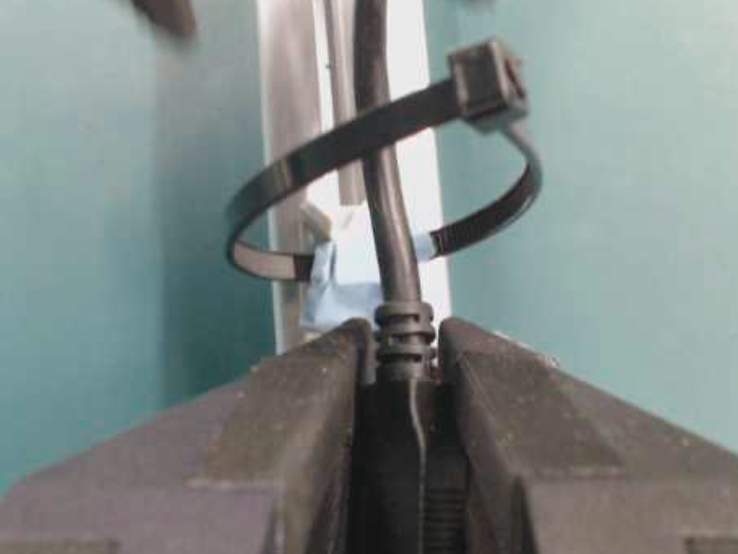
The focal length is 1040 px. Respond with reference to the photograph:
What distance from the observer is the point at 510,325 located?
0.201 meters

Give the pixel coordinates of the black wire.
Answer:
(373, 43)

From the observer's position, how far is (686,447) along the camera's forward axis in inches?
3.46

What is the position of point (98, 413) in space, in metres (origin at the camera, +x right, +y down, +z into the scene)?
(-0.050, 0.025, 0.192)

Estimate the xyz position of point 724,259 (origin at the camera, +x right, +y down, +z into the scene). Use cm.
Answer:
(7.1, -0.3, 20.7)

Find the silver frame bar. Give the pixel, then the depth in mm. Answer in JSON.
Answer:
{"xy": [295, 119], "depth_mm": 199}

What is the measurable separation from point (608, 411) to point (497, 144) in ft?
0.380

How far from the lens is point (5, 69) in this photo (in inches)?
8.15

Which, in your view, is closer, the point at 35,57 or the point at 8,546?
the point at 8,546

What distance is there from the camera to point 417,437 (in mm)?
136

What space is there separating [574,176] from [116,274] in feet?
0.303

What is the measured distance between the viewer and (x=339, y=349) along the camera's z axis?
0.130 metres

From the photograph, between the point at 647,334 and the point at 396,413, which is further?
the point at 647,334

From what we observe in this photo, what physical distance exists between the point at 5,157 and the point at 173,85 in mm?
36

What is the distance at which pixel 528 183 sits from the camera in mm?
162

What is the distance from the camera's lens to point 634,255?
0.675 feet

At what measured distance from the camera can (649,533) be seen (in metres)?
0.072

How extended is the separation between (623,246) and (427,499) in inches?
3.54

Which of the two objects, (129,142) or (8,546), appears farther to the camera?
(129,142)
